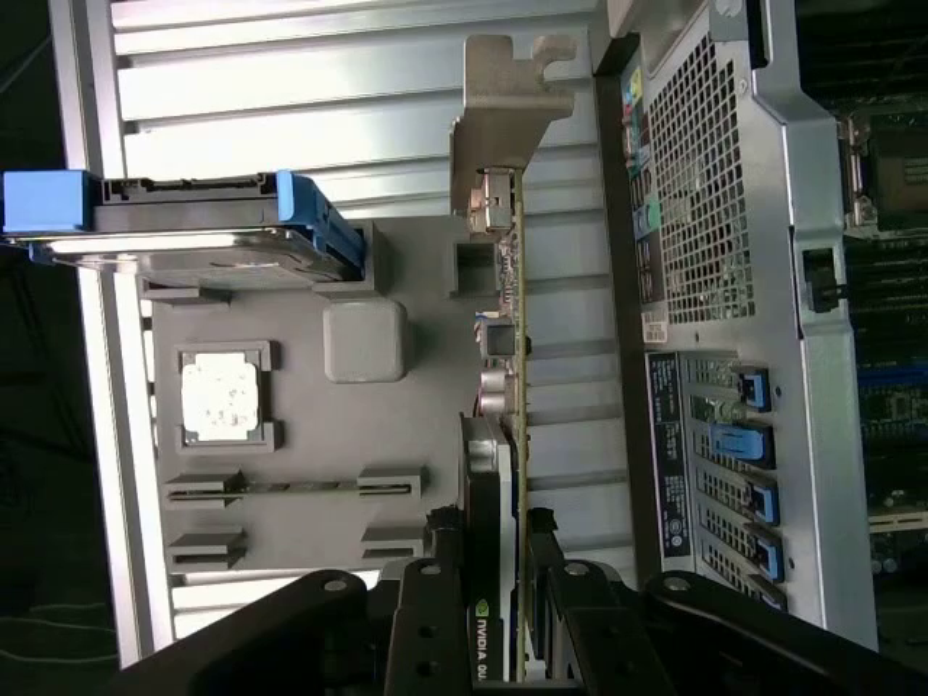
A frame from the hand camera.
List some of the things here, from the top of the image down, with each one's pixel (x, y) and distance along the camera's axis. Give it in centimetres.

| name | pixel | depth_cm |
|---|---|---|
| silver computer case | [747, 263] | 20.6 |
| gray square block | [363, 341] | 20.1 |

